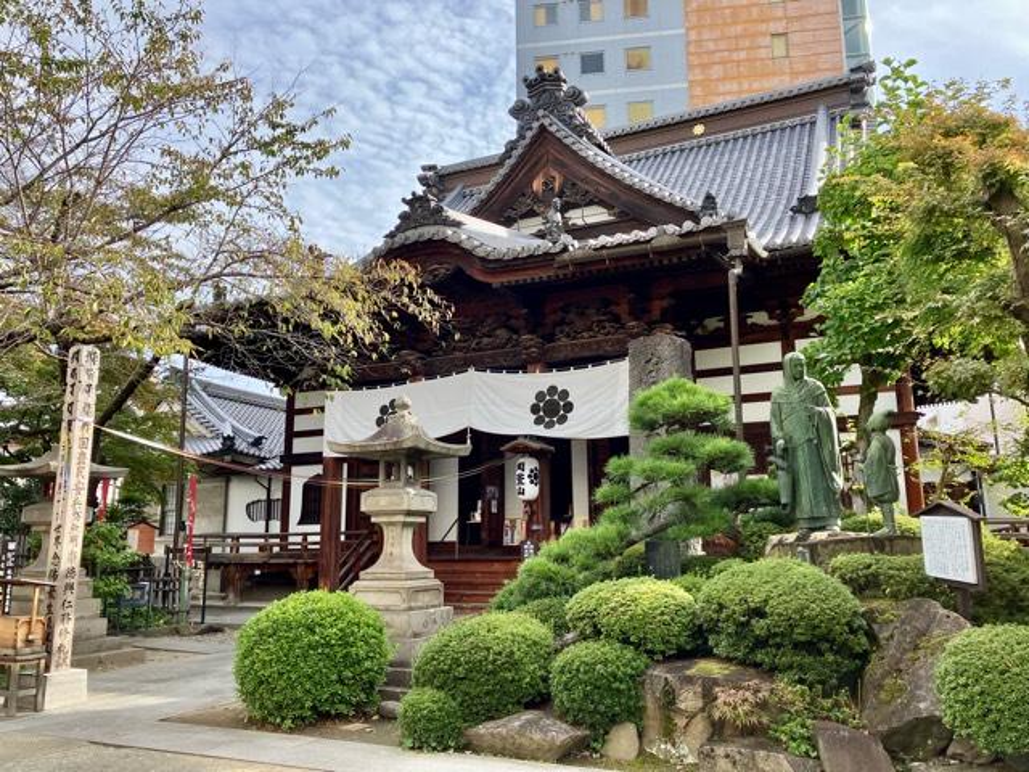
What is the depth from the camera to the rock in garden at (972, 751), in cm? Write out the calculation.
Opposite edges: (949, 744), (995, 759)
Physical size across the view ≈ 32.5 cm
Size in pixels = sqrt((995 - 949)^2 + (759 - 744)^2) = 48 px
Focal length ≈ 760 px
Distance from the camera = focal length * physical size / size in pixels = 760 * 32.5 / 48 = 514.6 cm
